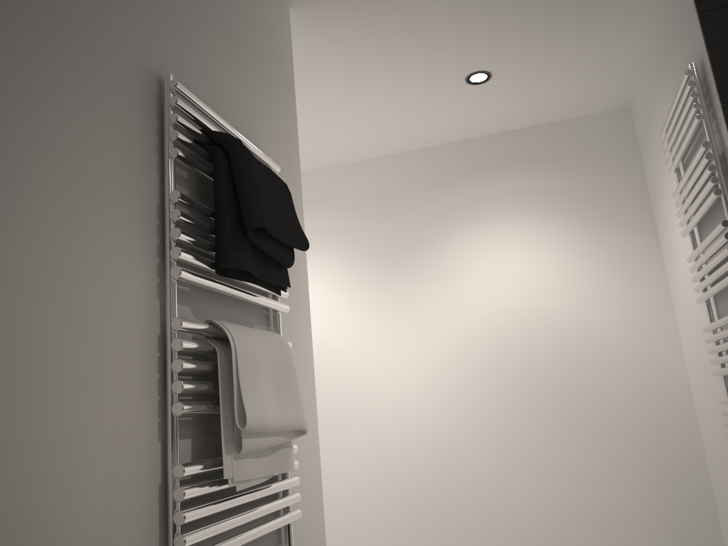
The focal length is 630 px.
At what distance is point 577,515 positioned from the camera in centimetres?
263

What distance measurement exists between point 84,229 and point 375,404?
223 cm

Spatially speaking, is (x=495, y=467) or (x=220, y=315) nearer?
(x=220, y=315)

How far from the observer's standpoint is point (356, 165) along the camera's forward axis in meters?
3.28

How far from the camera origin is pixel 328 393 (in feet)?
10.0

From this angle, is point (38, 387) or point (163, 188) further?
point (163, 188)

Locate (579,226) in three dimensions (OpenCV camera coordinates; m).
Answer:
(0.99, -0.12, 2.89)

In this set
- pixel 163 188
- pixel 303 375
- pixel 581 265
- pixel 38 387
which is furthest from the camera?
pixel 581 265

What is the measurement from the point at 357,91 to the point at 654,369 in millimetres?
1710

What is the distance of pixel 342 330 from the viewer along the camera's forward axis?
3106 mm

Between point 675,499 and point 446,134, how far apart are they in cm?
186

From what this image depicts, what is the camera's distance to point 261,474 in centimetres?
119

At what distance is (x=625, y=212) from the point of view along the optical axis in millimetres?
2843

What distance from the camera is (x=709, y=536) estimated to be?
2.49m

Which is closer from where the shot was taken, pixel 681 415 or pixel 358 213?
pixel 681 415

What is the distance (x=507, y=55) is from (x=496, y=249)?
93 cm

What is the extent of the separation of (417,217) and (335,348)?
763 mm

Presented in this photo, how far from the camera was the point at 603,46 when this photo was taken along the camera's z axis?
7.92 ft

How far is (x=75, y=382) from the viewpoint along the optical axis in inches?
33.9

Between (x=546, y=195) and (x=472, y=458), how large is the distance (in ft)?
4.11

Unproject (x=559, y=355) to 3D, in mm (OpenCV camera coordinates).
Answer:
(864, 458, 2790)

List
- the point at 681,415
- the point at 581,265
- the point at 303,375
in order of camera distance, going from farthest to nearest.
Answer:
1. the point at 581,265
2. the point at 681,415
3. the point at 303,375

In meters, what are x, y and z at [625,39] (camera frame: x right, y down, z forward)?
(0.99, -0.80, 2.38)
